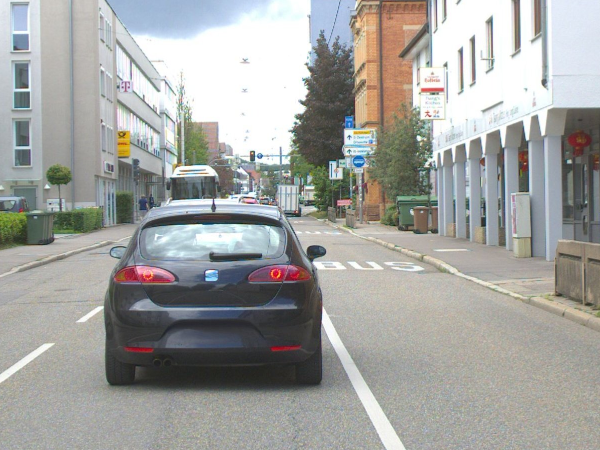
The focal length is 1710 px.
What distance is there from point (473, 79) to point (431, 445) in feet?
142

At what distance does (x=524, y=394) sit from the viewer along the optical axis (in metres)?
13.4

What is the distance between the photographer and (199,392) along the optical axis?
13126 mm

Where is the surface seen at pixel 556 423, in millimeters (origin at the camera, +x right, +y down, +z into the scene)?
(1736, 1332, 11628)

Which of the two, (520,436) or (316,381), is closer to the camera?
(520,436)

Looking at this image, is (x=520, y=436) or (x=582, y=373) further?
(x=582, y=373)

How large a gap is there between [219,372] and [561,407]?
99.7 inches

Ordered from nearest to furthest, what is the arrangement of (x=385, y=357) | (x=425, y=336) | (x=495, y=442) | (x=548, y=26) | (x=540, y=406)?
(x=495, y=442), (x=540, y=406), (x=385, y=357), (x=425, y=336), (x=548, y=26)

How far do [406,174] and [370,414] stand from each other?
61335mm

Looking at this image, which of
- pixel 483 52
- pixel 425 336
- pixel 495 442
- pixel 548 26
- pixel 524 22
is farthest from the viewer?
pixel 483 52

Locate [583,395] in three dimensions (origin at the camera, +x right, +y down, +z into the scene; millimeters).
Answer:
(2208, 1314, 13373)

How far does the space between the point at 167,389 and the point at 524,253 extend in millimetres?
27090

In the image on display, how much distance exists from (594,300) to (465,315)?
1.67 metres

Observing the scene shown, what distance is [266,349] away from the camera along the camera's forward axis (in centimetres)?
1275

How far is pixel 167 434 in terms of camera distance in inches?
425

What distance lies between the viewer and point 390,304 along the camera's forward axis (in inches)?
966

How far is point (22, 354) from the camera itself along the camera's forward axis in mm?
17093

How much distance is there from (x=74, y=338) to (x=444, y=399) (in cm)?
684

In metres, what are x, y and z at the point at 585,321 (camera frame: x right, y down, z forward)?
(3.48, 1.17, 20.92)

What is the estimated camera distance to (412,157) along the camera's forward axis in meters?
72.8

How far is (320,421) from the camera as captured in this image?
455 inches

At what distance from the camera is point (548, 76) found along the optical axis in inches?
1450

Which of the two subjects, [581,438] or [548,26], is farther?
[548,26]
